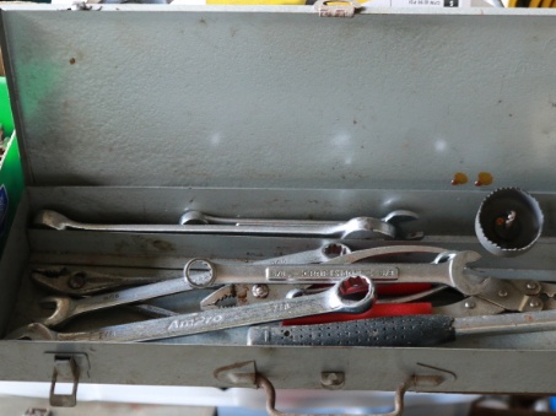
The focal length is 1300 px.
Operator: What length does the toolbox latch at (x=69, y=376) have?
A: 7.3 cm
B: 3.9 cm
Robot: B: 3.9 cm
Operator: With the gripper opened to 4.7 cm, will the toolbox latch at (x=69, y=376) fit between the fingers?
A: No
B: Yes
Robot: B: Yes
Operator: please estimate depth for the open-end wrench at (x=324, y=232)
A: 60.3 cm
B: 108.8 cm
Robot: B: 108.8 cm
